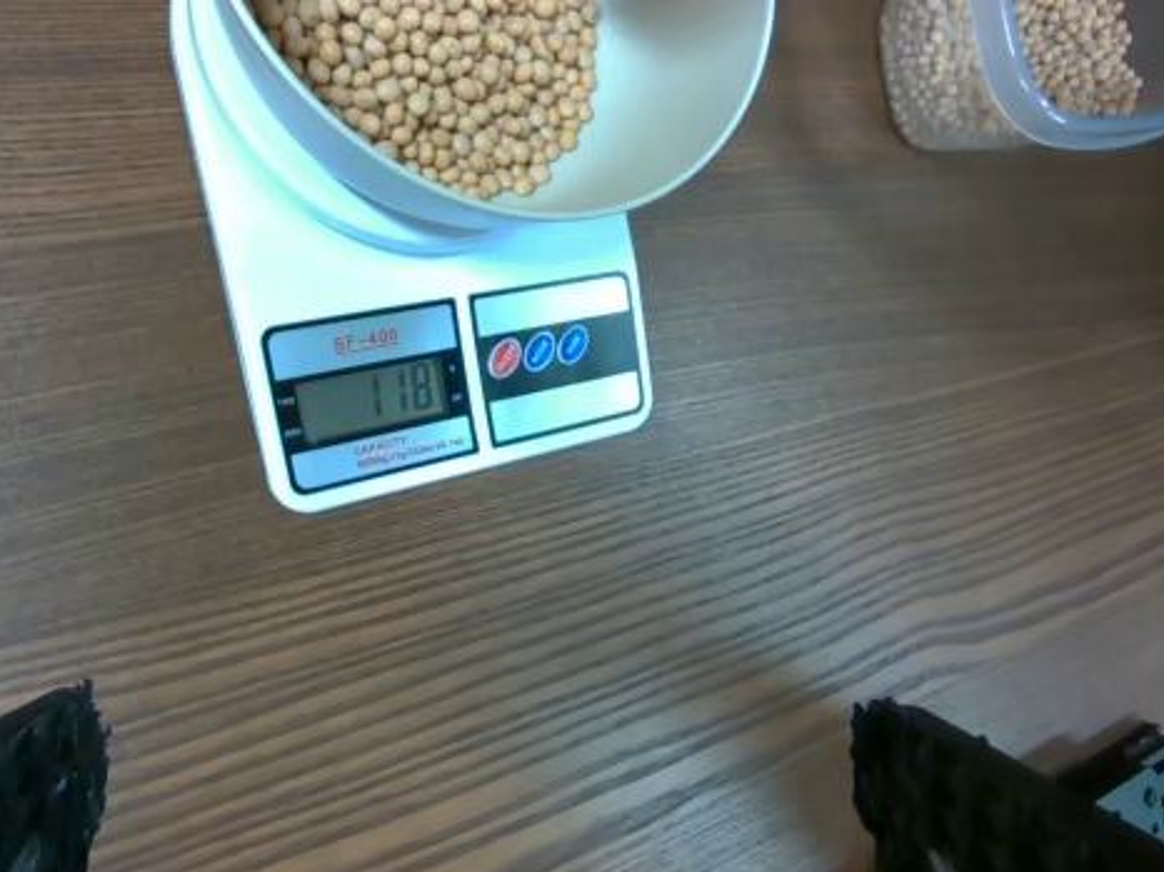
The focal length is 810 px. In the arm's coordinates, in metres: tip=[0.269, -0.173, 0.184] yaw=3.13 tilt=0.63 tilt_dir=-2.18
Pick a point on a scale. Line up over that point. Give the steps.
Scale: pixel (443, 341)
Going straight down, the gripper lands at: (273, 577)
Offset right in the image ~ 0.053 m
Offset up in the image ~ 0.082 m
Image right, in the arm's axes = (cos(yaw), sin(yaw)) = (cos(3.13), sin(3.13)) = (-1.000, 0.012)
Image up, in the arm's axes = (-sin(yaw), cos(yaw)) = (-0.012, -1.000)
Move = offset right * image right + offset up * image up = 0.053 * (-1.000, 0.012) + 0.082 * (-0.012, -1.000) = (-0.054, -0.081) m
Target = tip + move = (0.269, -0.173) + (-0.054, -0.081) = (0.215, -0.254) m
Distance to move = sqrt((-0.054)**2 + (-0.081)**2) = 0.097 m
Lined up before the move (within 0.02 m)? 0.097 >= 0.02, so no
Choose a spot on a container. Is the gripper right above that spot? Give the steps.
Container: pixel (972, 103)
Going straight down, the gripper lands at: (273, 577)
Offset right in the image ~ 0.293 m
Offset up in the image ~ 0.205 m
Image right, in the arm's axes = (cos(yaw), sin(yaw)) = (cos(3.13), sin(3.13)) = (-1.000, 0.012)
Image up, in the arm's axes = (-sin(yaw), cos(yaw)) = (-0.012, -1.000)
Move = offset right * image right + offset up * image up = 0.293 * (-1.000, 0.012) + 0.205 * (-0.012, -1.000) = (-0.295, -0.201) m
Target = tip + move = (0.269, -0.173) + (-0.295, -0.201) = (-0.026, -0.374) m
Distance to move = sqrt((-0.295)**2 + (-0.201)**2) = 0.357 m
Lined up (within 0.02 m)? 0.357 >= 0.02, so no
